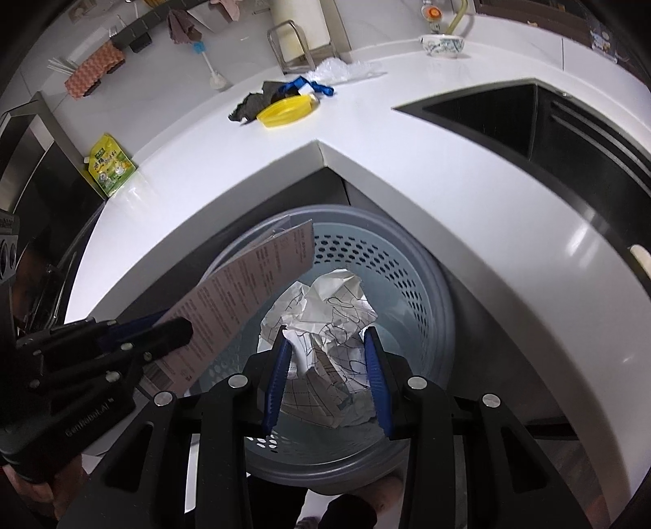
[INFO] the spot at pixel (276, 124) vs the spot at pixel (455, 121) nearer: spot at pixel (455, 121)
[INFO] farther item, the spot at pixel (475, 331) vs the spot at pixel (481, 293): spot at pixel (475, 331)
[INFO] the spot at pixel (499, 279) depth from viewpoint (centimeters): 10.5
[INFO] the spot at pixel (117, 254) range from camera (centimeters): 25.1
